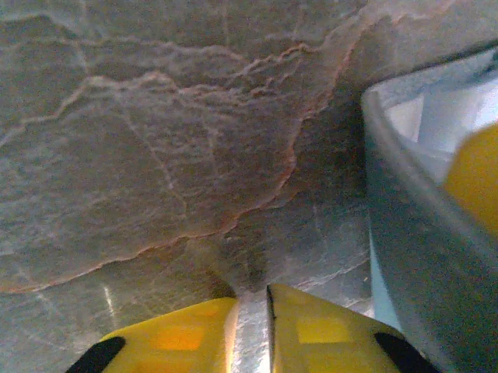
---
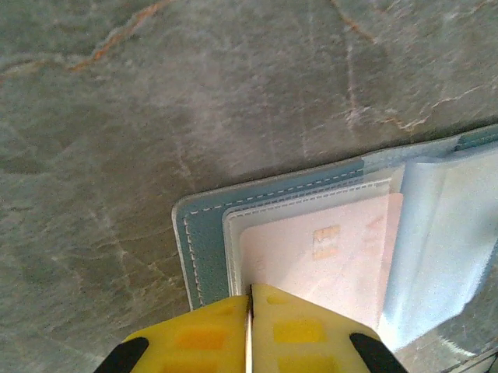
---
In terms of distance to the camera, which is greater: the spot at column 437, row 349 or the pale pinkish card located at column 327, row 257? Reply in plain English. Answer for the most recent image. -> Of the spot at column 437, row 349 and the pale pinkish card located at column 327, row 257, the one with the larger depth is the spot at column 437, row 349.
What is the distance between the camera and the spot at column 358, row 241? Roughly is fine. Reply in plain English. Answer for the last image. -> Looking through the camera, the spot at column 358, row 241 is about 0.11 meters away.
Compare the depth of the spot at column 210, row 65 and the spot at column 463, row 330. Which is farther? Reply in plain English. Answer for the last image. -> Between the spot at column 210, row 65 and the spot at column 463, row 330, the greater distance from the camera belongs to the spot at column 463, row 330.
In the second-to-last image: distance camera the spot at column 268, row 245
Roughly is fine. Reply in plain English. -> The camera's distance to the spot at column 268, row 245 comes out to 0.08 meters.
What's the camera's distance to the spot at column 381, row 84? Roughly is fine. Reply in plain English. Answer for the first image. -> The spot at column 381, row 84 sits 0.07 meters from the camera.
